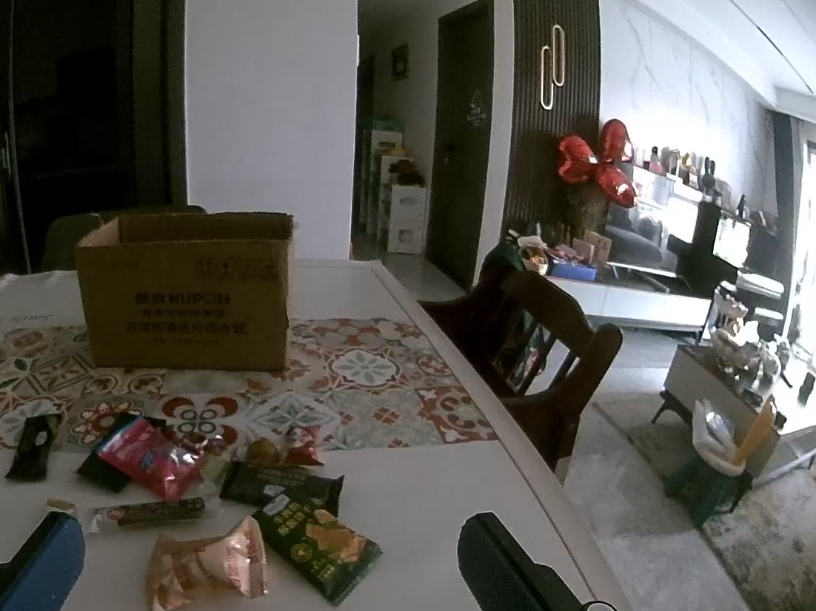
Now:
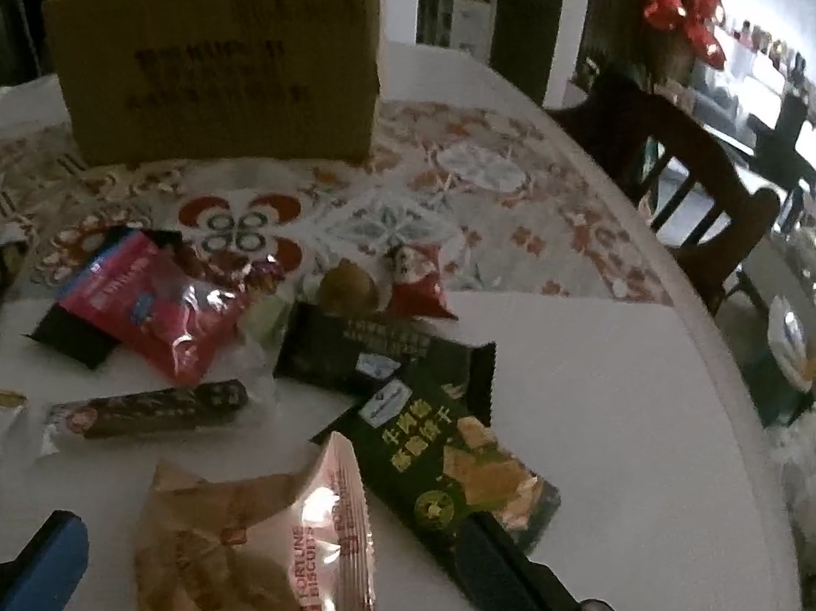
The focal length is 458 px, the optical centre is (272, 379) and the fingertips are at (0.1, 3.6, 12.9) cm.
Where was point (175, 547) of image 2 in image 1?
[172, 559]
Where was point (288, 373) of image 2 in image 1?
[227, 496]
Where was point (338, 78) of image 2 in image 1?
[263, 318]
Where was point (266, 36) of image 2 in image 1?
[219, 291]
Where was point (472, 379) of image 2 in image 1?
[330, 495]
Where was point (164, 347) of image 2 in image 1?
[160, 481]
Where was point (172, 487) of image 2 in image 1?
[166, 542]
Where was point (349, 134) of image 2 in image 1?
[271, 355]
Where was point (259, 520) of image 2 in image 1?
[211, 544]
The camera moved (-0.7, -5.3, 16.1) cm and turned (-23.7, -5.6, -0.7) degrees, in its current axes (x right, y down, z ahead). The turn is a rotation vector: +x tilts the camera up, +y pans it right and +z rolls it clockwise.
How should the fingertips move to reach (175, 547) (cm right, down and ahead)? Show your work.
Same point in image 1: (172, 559)
Lens distortion: too large to triangulate
Estimated depth ≈ 12.2 cm
Right of the camera ≈ -2.7 cm
Down from the camera ≈ 4.8 cm
From the fingertips = (right, down, depth) - fingertips = (-2.7, 4.8, 12.2) - (0.1, 3.6, 12.9) = (-2.8, 1.2, -0.7) cm
Between the fingers? maybe
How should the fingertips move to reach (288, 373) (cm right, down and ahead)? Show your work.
Same point in image 1: (227, 496)
Lens distortion: too large to triangulate
Estimated depth ≈ 18.7 cm
Right of the camera = (x - centre x) * depth / focal length = (288 - 272) * 18.7 / 458 = 0.7 cm
Down from the camera = (y - centre y) * depth / focal length = (373 - 379) * 18.7 / 458 = -0.2 cm
From the fingertips = (right, down, depth) - fingertips = (0.7, -0.2, 18.7) - (0.1, 3.6, 12.9) = (0.6, -3.8, 5.8) cm
Between the fingers? no
